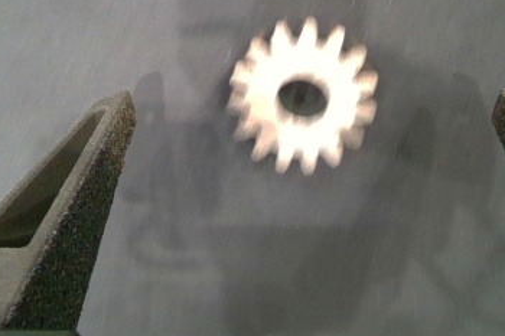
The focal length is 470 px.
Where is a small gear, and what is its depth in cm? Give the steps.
Position in the image: (303, 67)
Edge pixels: (233, 91), (372, 99)
Apparent size = √((372 − 233)² + (99 − 91)²) = 139 px
Actual size ≈ 4.1 cm
Depth = focal length × actual size / apparent size = 470 × 4.1 / 139 = 13.9 cm
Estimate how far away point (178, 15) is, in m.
0.149
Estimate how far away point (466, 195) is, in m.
0.162
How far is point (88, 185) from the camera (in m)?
0.094
